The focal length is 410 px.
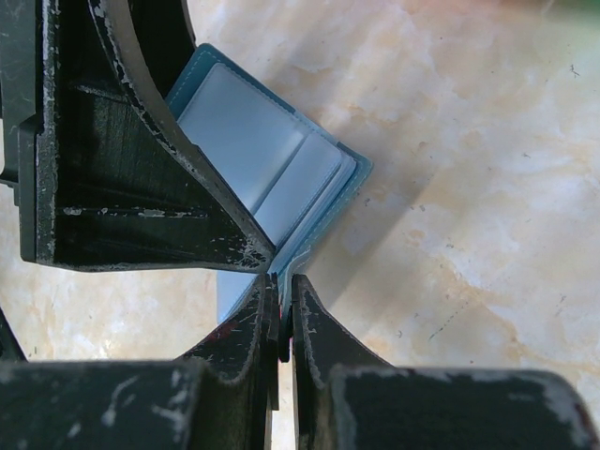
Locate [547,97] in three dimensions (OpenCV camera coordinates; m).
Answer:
(0.108, -0.056, 0.178)

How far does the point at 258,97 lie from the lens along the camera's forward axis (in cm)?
20.4

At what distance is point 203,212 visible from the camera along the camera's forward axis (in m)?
0.15

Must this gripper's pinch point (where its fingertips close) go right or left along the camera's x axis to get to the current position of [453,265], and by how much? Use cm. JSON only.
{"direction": "right", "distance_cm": 7.5}

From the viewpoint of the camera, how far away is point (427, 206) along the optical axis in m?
0.20

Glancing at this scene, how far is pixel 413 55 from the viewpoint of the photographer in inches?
8.26

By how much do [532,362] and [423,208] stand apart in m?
0.08

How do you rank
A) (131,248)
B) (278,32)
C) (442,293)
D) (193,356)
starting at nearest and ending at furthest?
(193,356) → (131,248) → (442,293) → (278,32)

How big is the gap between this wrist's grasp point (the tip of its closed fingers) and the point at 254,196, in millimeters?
67

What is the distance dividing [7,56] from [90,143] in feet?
0.10

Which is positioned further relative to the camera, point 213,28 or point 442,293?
point 213,28

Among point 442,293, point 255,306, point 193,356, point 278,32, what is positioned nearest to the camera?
point 193,356

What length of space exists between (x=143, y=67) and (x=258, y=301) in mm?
76

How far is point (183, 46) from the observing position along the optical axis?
0.641 feet

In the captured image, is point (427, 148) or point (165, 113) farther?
point (427, 148)

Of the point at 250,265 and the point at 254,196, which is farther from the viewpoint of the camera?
the point at 254,196

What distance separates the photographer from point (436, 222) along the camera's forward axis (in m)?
0.19

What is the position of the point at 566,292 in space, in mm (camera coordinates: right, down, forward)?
(108, 27, 163)

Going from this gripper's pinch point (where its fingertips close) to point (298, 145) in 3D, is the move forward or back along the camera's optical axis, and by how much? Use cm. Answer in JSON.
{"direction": "forward", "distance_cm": 4.6}

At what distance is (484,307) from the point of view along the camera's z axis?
176mm

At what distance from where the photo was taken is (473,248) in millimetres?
182

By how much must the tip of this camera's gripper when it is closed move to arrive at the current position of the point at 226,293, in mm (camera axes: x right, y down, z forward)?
(-37, 18, 82)

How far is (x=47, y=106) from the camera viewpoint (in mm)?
108

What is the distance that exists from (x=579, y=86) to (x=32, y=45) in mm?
202

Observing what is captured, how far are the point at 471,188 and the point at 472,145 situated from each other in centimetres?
2.1

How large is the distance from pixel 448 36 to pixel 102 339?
0.29 meters

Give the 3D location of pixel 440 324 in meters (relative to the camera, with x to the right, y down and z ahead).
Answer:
(0.064, 0.045, 0.184)
